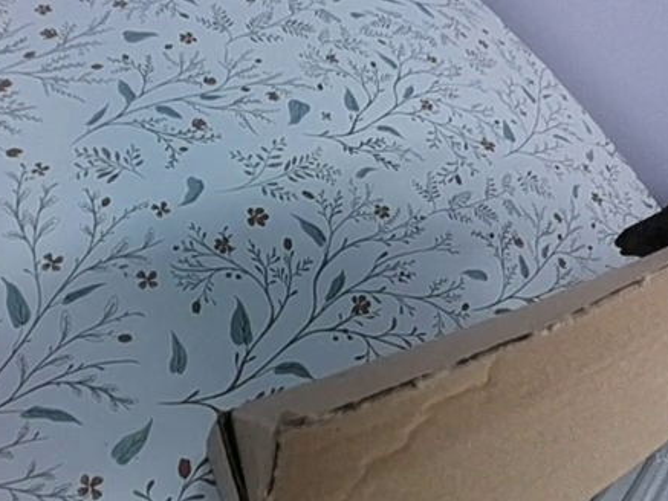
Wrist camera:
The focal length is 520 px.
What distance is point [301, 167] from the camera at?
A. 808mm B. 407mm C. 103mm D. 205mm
B. 407mm
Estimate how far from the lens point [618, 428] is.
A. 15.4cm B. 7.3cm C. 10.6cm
A. 15.4cm
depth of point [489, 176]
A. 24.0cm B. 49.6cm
B. 49.6cm
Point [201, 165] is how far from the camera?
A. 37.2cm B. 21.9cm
A. 37.2cm
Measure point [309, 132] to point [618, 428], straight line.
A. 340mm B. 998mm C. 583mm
A. 340mm
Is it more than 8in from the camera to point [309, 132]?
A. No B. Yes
B. Yes
